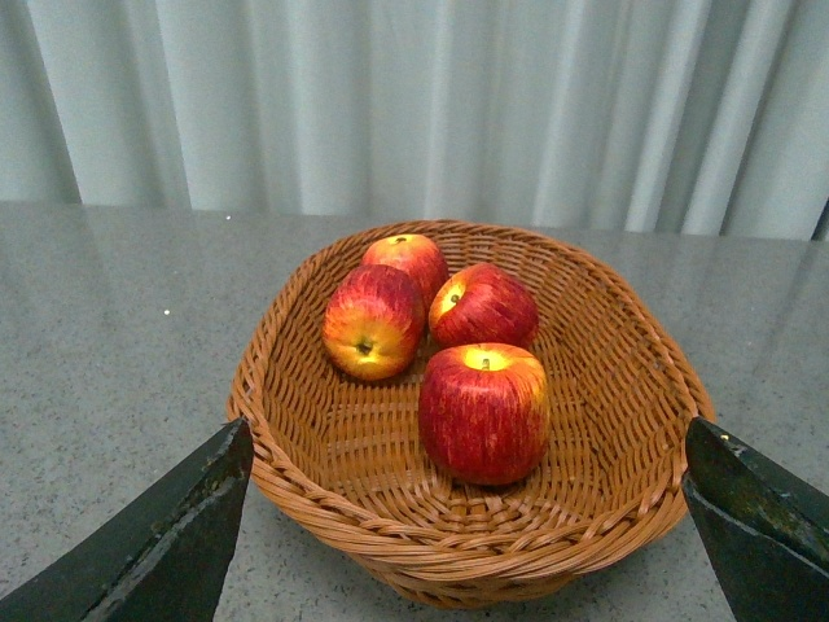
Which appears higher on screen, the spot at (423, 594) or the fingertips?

the fingertips

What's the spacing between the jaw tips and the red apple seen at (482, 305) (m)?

roughly 0.219 m

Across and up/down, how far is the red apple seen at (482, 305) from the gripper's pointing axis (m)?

right by 0.033 m and down by 0.082 m

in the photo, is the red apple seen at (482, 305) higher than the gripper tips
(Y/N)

Y

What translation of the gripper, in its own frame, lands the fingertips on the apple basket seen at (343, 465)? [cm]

left by 4.6 cm, down by 13.6 cm and forward by 12.1 cm

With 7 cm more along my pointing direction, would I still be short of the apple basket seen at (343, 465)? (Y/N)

Y

